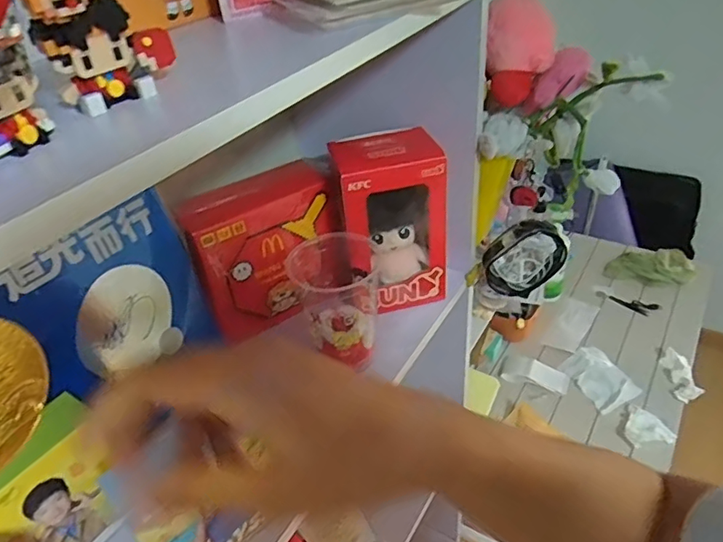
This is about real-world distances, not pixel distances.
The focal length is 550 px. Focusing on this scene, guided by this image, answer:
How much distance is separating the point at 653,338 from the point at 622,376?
15.5cm

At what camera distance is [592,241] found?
1.308 m

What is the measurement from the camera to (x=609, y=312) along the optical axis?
119.5 centimetres

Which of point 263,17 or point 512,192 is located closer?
point 263,17

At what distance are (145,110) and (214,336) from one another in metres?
0.306

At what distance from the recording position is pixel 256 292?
574 mm

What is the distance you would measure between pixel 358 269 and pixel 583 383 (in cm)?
67.7

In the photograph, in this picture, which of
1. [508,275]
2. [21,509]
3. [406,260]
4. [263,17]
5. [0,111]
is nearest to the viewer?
[0,111]

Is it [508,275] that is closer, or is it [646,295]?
[508,275]

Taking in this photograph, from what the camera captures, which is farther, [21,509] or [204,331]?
[204,331]

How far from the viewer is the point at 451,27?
0.503 meters

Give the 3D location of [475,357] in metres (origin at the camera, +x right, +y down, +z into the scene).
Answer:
(0.215, 0.163, 1.031)

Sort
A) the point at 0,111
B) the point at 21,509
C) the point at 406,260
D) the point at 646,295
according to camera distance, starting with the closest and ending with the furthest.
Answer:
1. the point at 0,111
2. the point at 21,509
3. the point at 406,260
4. the point at 646,295

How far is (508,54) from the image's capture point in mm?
544

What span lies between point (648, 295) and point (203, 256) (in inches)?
41.49

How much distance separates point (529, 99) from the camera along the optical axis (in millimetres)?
546

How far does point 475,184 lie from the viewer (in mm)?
599

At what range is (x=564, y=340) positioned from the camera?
1185 millimetres

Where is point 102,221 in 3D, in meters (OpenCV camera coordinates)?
(-0.210, -0.040, 0.441)

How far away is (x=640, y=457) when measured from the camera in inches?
35.88

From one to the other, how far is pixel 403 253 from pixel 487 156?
0.439 feet

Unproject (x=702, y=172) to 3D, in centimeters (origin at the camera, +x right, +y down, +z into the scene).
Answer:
(103.2, -29.8, 164.9)

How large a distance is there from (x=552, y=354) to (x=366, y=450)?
935 millimetres
